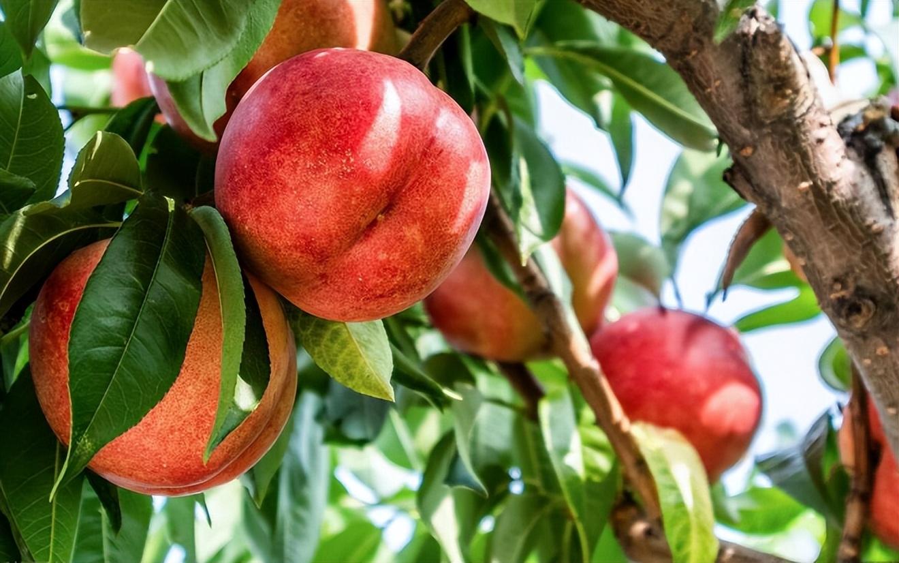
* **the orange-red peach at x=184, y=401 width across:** 7.4 cm
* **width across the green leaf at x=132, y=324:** 3.0 cm
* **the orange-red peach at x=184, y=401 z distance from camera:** 43.8 cm
